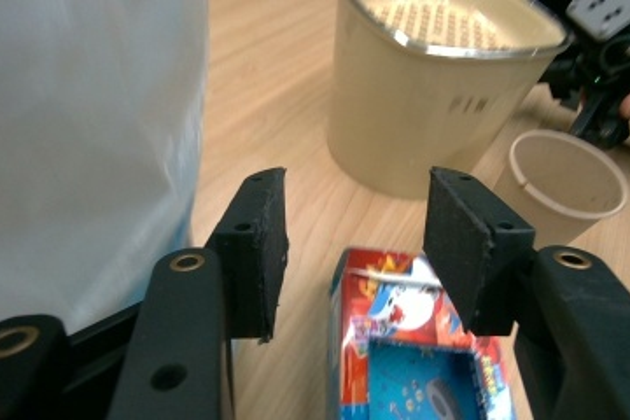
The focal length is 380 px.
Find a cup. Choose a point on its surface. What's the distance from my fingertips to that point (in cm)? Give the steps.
Where the fingertips would meet: pixel (366, 217), depth ≈ 11.2 cm
Cup: pixel (562, 188), depth ≈ 27.0 cm
Forward = object depth - fingertip depth = 27.0 - 11.2 = 15.8 cm
Right of the fingertips ≈ 15.5 cm
Down from the fingertips ≈ -1.8 cm
Distance = √(forward² + right² + down²) = √(15.8² + 15.5² + (-1.8)²) = 22.2 cm
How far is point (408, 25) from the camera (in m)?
0.29
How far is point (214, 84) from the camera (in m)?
0.38
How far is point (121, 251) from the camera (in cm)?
7.9
